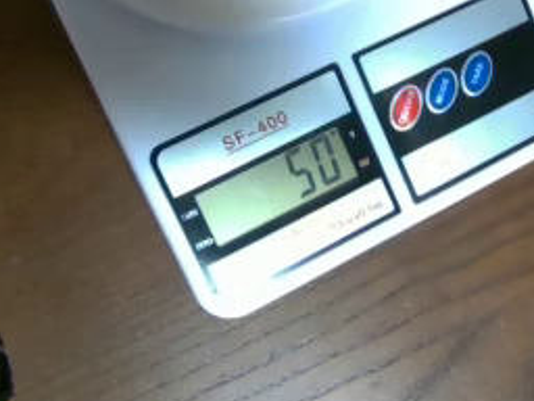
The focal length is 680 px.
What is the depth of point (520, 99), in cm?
24.3
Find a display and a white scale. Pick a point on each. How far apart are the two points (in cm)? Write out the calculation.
Display: pixel (284, 182), depth ≈ 22.3 cm
White scale: pixel (316, 115), depth ≈ 22.5 cm
Gap in the image plane ≈ 2.4 cm
Depth gap = 22.5 - 22.3 = 0.2 cm
Distance = √(gap in the image plane² + depth gap²) = √(2.4² + 0.2²) = 2.4 cm
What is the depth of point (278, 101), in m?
0.222
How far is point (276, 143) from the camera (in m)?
0.222
